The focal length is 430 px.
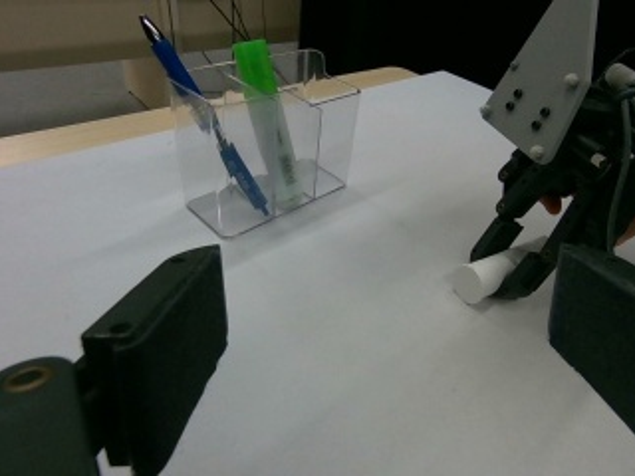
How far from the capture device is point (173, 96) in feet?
0.932

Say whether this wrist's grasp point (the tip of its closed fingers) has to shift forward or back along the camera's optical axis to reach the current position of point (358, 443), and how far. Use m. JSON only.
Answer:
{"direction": "forward", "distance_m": 0.092}

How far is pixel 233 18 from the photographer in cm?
166.7

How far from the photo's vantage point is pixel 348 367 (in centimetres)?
23.7

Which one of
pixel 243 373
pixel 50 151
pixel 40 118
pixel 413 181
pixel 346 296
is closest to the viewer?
pixel 243 373

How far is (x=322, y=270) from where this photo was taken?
0.296 meters

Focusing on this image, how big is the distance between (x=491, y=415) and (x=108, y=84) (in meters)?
2.402

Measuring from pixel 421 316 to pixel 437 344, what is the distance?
0.022 meters

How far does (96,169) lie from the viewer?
1.230 feet

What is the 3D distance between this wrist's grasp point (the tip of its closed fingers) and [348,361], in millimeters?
142

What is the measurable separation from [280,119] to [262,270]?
0.328 feet

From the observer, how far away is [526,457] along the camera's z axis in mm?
201

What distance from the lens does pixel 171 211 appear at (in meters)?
0.337

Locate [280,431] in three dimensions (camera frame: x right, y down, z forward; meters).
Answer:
(-0.017, 0.092, 0.207)

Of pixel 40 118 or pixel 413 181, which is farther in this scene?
pixel 40 118

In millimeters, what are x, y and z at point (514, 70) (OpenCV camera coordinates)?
(104, -88, 217)

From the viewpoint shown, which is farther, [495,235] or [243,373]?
[495,235]

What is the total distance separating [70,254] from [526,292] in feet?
0.978

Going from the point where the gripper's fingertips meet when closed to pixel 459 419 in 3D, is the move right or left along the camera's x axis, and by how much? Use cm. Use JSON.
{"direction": "right", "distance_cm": 5.4}

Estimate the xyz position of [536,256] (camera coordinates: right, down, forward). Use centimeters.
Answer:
(13.7, 1.2, 25.8)

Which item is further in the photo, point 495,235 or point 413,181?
point 413,181

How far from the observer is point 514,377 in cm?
23.6

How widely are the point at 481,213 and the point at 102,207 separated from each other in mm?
303

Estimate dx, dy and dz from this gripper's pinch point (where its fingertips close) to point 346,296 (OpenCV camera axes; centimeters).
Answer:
(0.0, 3.0, 16.6)

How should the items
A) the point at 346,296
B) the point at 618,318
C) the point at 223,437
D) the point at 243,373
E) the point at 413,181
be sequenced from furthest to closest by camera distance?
the point at 413,181 > the point at 346,296 > the point at 243,373 > the point at 223,437 > the point at 618,318

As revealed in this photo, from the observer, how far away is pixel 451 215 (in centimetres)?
35.9
